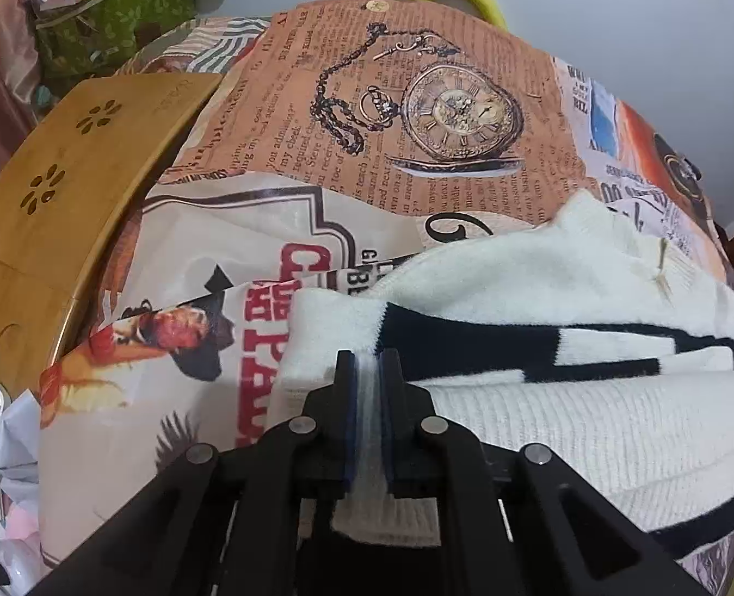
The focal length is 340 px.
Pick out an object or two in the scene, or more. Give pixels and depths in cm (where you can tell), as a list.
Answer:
- wooden lap tray [57,197]
- printed bedspread [421,155]: 29.6 cm

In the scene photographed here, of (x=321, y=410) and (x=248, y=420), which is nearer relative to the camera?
(x=321, y=410)

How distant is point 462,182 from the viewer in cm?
27.8

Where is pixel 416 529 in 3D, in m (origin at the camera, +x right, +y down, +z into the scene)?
(0.017, 0.080, 0.094)

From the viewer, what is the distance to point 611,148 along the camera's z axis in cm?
33.9

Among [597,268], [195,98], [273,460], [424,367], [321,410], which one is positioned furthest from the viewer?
[195,98]

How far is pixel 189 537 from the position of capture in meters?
0.044

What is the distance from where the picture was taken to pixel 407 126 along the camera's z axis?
0.995 ft

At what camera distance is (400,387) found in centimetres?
9.5

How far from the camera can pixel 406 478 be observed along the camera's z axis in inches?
2.57

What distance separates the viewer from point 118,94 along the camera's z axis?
0.321 m

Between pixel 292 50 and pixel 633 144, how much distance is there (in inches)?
19.41

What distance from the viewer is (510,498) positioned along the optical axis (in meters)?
0.064

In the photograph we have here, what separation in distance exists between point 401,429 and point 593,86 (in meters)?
0.561

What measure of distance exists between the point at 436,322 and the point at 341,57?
324 mm

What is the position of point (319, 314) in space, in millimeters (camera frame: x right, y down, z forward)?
(-23, 8, 163)

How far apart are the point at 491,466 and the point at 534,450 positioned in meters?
0.011

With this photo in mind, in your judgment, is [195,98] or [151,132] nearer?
[151,132]
